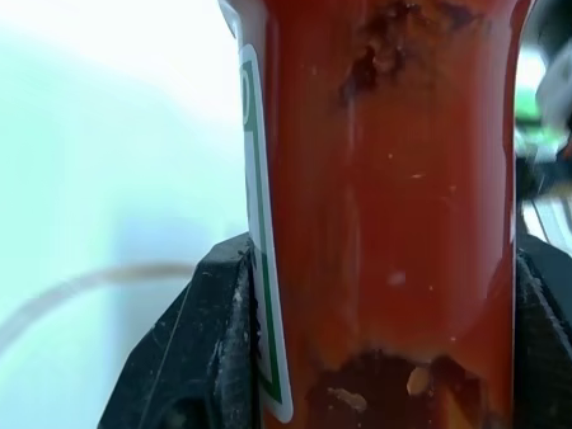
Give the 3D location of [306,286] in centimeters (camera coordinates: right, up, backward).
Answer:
(0.3, -0.9, -6.6)

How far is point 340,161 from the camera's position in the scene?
62 mm

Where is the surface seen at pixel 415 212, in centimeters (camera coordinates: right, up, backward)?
(1.6, 0.0, -6.2)

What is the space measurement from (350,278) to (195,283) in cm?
2.2

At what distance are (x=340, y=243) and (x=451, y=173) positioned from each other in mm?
17

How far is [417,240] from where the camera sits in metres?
0.062

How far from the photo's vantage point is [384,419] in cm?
6.6

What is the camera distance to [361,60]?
60 mm

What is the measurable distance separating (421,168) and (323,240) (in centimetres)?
1.5

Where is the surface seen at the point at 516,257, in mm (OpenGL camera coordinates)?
(34, -6, -73)

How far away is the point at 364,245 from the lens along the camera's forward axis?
6.3 cm

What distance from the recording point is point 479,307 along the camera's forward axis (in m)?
0.064

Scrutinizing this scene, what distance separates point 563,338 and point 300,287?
33 millimetres

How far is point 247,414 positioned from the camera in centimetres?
7.2

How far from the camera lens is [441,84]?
6.0 cm

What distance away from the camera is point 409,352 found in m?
0.064

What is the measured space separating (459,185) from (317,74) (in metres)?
0.023
